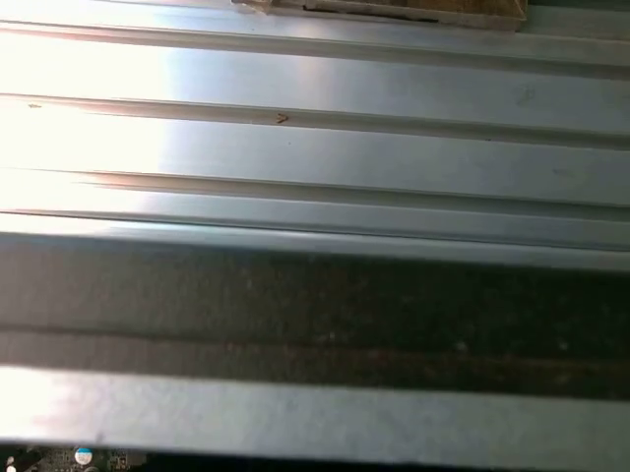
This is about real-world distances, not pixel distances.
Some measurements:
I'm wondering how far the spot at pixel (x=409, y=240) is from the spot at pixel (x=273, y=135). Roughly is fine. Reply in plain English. I'd say 93mm.
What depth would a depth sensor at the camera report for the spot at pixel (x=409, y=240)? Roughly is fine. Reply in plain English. The spot at pixel (x=409, y=240) sits about 214mm away.
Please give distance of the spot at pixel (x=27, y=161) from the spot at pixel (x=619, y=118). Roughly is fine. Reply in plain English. Estimated: 325mm.
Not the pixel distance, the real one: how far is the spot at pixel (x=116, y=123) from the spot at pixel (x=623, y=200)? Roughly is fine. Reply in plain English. Around 281mm, point to point.
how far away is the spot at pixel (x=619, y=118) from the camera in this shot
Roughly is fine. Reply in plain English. It's 212mm away.
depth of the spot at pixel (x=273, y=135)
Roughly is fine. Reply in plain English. Maybe 212mm.
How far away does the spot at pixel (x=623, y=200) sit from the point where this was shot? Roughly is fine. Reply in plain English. Approximately 212mm.
